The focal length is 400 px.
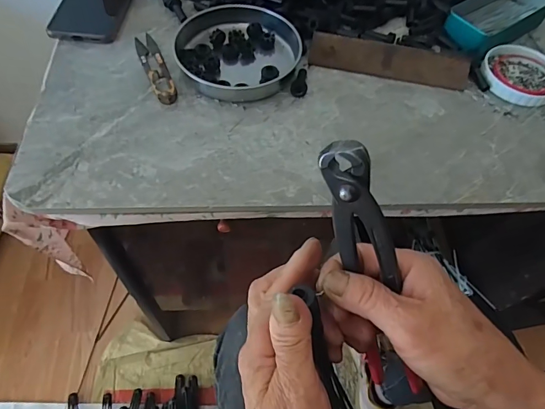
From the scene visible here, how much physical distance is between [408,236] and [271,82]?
0.918 m

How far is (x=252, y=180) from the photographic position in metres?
0.381

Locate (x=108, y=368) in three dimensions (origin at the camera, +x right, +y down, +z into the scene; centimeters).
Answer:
(-41.0, 41.1, 99.7)

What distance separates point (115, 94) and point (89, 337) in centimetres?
83.6

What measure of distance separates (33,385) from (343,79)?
1043 mm

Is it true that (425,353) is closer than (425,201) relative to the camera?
Yes

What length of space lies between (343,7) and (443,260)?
88.3 centimetres

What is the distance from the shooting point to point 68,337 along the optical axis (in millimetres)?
1042

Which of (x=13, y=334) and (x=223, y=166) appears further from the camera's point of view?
(x=13, y=334)

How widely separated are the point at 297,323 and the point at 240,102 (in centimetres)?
27.6

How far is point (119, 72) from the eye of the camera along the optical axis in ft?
1.477

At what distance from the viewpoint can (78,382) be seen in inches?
38.89

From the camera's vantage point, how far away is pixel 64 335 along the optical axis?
1.044m

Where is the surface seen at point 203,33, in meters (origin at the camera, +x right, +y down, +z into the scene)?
(-0.084, -0.206, 0.478)

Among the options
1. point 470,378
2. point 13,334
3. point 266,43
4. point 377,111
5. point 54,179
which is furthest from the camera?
point 13,334

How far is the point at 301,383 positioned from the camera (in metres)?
0.222

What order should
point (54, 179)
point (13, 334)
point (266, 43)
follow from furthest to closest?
point (13, 334) → point (266, 43) → point (54, 179)

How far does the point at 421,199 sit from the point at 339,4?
0.295 metres

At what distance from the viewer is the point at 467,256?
105.9 cm

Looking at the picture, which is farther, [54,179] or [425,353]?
[54,179]

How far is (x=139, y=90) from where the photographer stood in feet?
1.429

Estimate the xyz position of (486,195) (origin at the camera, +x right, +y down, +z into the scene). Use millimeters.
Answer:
(207, -8, 388)

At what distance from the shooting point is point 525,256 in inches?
35.73
